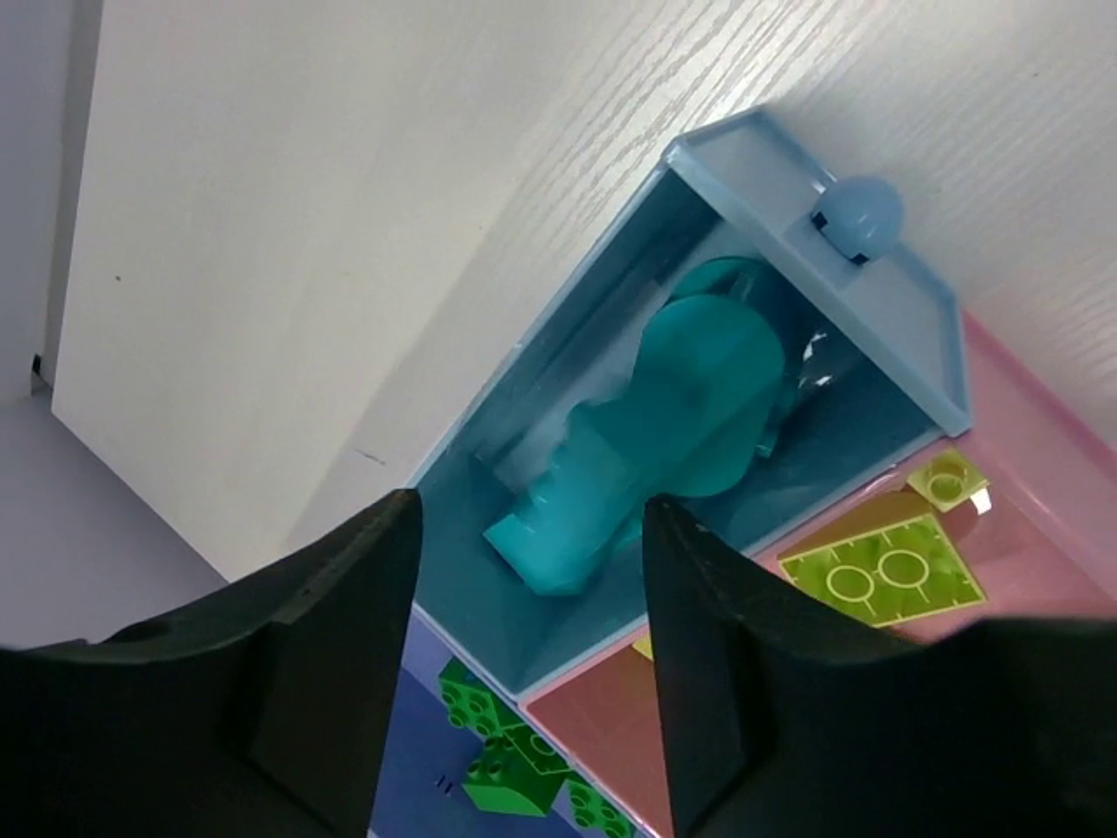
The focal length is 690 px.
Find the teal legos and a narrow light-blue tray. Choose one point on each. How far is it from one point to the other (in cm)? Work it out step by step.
Teal legos: pixel (698, 384), depth: about 18.1 cm
Narrow light-blue tray: pixel (899, 323), depth: about 12.9 cm
Gap in the image plane: about 2.8 cm
Depth gap = 18.1 - 12.9 = 5.2 cm
Straight-line distance = sqrt(gap in the image plane^2 + depth gap^2) = sqrt(2.8^2 + 5.2^2) = 5.9 cm
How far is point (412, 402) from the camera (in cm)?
28.5
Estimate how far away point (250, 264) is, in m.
0.292
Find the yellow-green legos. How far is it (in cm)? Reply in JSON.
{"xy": [868, 573], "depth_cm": 19.7}
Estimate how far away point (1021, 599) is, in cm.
20.2
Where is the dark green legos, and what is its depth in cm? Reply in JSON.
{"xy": [503, 742], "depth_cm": 34.2}
